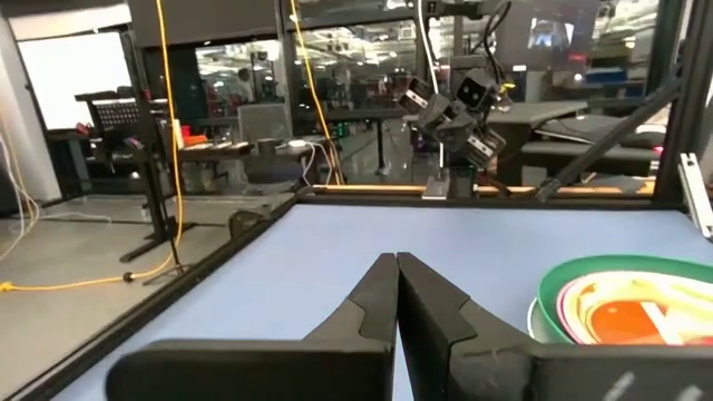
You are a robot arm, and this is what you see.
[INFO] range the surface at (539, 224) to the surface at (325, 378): 68.2cm
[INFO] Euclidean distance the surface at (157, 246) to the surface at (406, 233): 271.2cm
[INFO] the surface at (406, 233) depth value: 63.3cm
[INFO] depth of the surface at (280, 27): 321.1cm
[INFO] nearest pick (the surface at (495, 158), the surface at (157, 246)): The surface at (495, 158)
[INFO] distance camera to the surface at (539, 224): 63.6cm
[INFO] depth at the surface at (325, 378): 3.6cm
